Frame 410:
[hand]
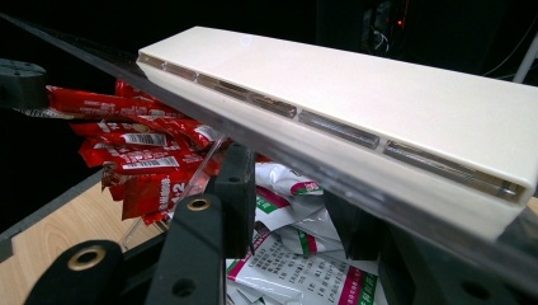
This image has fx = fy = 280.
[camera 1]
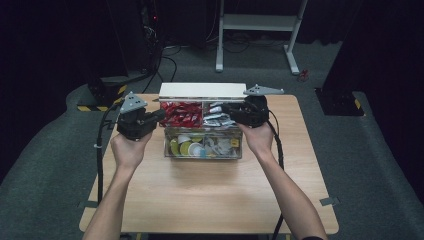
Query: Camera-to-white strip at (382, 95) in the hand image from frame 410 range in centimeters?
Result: 13.0 cm.
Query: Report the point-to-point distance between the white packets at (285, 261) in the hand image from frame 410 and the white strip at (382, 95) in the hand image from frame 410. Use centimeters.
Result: 9.1 cm.
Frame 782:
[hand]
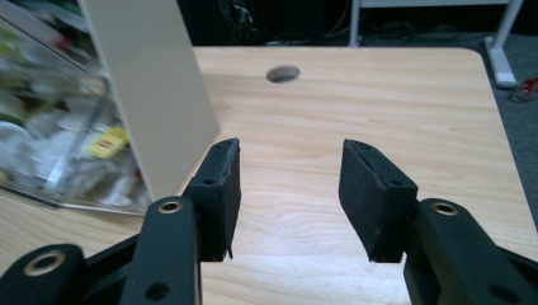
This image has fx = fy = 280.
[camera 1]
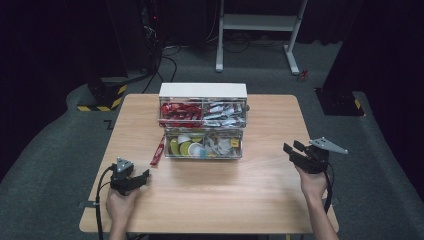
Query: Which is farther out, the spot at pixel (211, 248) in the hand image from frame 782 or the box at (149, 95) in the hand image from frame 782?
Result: The box at (149, 95) in the hand image from frame 782.
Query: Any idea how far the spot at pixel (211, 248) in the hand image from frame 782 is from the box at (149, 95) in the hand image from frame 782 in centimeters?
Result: 17.7 cm.
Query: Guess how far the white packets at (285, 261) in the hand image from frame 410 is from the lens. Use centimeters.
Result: 13.2 cm.
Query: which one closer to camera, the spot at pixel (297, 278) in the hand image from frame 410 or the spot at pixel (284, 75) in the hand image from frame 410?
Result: The spot at pixel (297, 278) in the hand image from frame 410.
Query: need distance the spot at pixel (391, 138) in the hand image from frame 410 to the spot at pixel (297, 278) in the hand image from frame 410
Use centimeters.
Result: 7.1 cm.
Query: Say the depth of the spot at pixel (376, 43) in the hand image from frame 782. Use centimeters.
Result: 169.8 cm.
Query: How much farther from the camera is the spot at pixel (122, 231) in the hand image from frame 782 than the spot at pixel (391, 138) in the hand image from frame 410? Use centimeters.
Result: 14.2 cm.
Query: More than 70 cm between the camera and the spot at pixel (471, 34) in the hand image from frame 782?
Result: Yes.
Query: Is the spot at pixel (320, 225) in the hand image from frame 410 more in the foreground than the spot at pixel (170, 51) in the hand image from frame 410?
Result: Yes.
